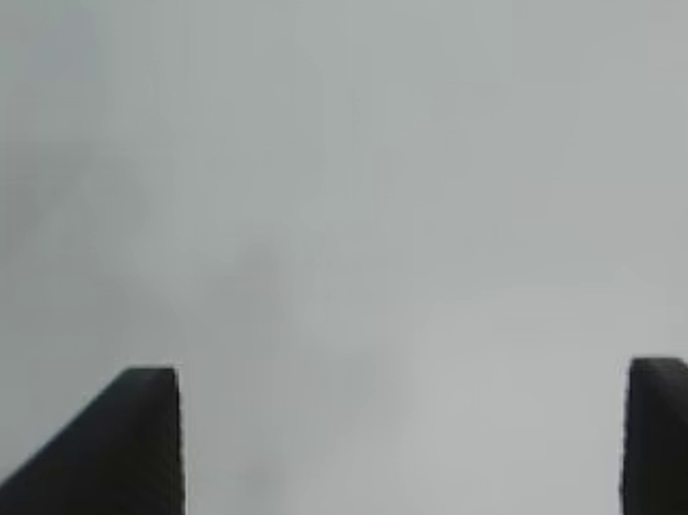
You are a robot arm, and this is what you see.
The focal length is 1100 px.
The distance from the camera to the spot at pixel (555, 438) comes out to 13.4 inches.
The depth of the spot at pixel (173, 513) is 4.7 inches.
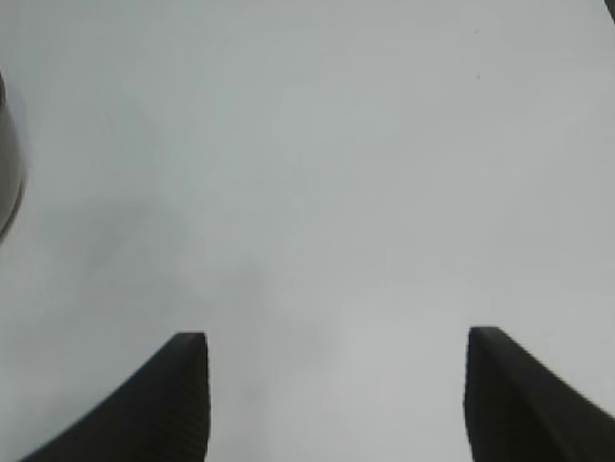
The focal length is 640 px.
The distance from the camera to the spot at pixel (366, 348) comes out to 13.7 inches.
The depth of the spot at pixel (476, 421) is 4.5 inches.
